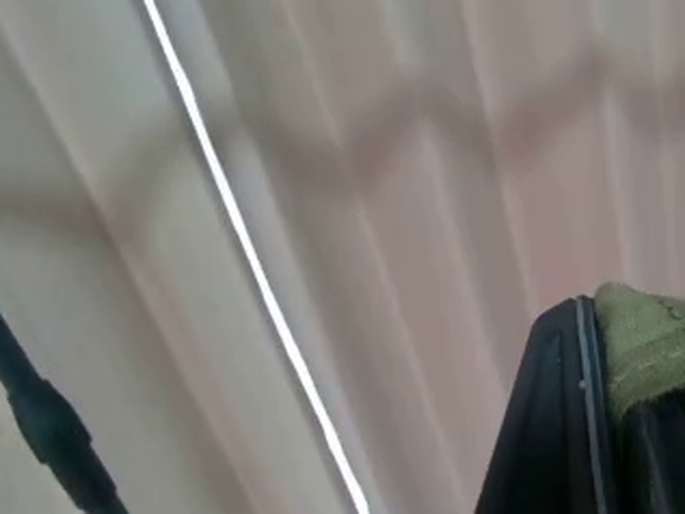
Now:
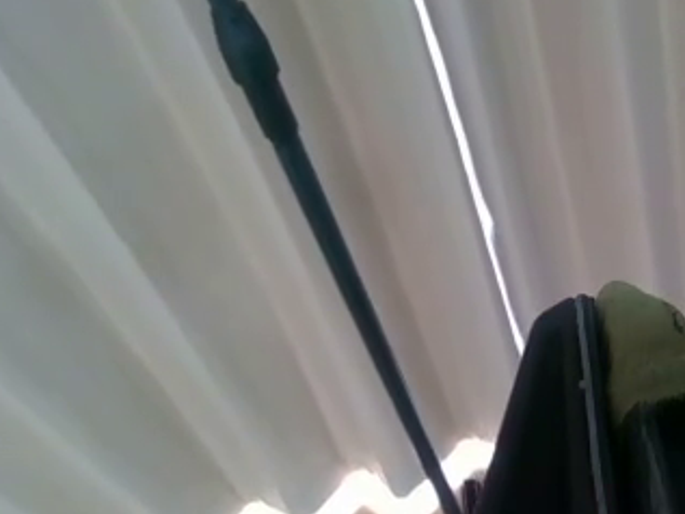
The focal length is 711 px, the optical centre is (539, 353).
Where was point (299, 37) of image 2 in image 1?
[149, 347]
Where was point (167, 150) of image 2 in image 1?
out of view
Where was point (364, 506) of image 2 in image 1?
out of view
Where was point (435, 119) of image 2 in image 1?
[299, 409]
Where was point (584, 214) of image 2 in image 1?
[462, 486]
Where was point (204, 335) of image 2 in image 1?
out of view
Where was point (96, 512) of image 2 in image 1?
out of view
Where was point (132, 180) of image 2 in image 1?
out of view
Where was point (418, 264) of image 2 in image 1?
out of view
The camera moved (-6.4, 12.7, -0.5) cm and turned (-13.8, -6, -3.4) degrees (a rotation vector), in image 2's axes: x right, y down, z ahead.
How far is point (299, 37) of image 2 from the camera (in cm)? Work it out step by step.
Match in image 1: (149, 347)
Lens distortion: small
With the camera's turn undone = (149, 347) rotated by (13.8, 6, 3.4) degrees = (236, 156)
Disparity in y = 156 - 37 = 119 px
Pixels from centre = 156 - 353 = -197 px
Depth = (focal length · move down - pixels from centre · move ahead) / disparity = (711 · 12.7 - (-197) · (-0.5)) / 119 = (9029.7 - 98.5) / 119 = 8931.2 / 119 = 75.1 cm
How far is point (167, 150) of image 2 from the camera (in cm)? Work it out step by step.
Match in image 1: out of view, so can't triangulate
Depth by eye ≈ 79.0 cm
